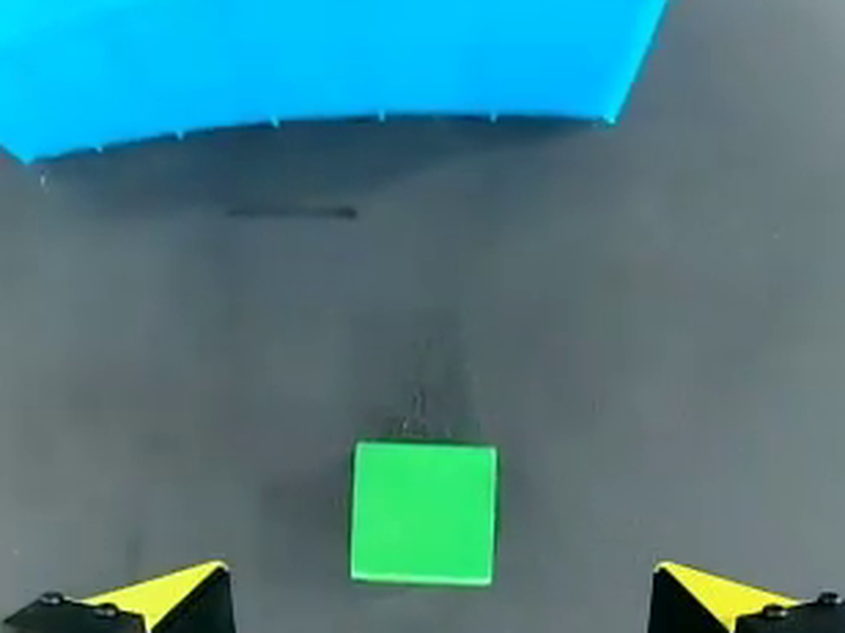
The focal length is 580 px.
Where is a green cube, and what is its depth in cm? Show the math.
Position in the image: (423, 497)
Opposite edges: (351, 510), (494, 516)
Apparent size = √((494 − 351)² + (516 − 510)²) = 143 px
Real size ≈ 2.9 cm
Depth = focal length × real size / apparent size = 580 × 2.9 / 143 = 11.8 cm
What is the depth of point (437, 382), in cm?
14.7
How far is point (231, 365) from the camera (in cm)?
14.7
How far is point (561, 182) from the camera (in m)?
0.160
